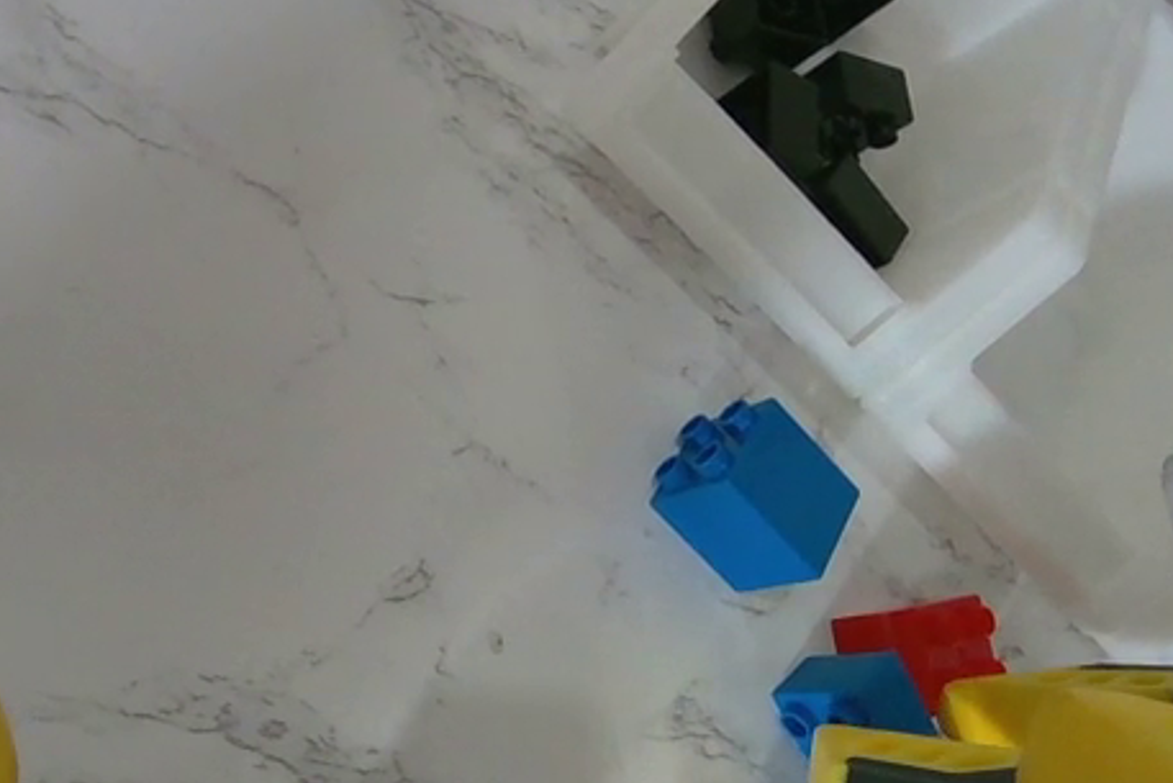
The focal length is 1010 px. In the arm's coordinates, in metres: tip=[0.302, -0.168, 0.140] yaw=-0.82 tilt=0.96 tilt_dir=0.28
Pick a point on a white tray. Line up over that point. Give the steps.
White tray: pixel (1022, 247)
Where the gripper would land: (169, 729)
Error right in the image: about 0.190 m
Error up in the image: about 0.125 m
Image right, in the arm's axes = (cos(yaw), sin(yaw)) = (cos(-0.82), sin(-0.82)) = (0.682, -0.731)
Image up, in the arm's axes = (-sin(yaw), cos(yaw)) = (0.731, 0.682)
Move = error right * image right + error up * image up = 0.190 * (0.682, -0.731) + 0.125 * (0.731, 0.682) = (0.221, -0.054) m
Goal = tip + move = (0.302, -0.168) + (0.221, -0.054) = (0.523, -0.222) m
Length of the move = sqrt(0.221^2 + (-0.054)^2) = 0.228 m
Lined up already (within 0.02 m)? 0.228 >= 0.02, so no
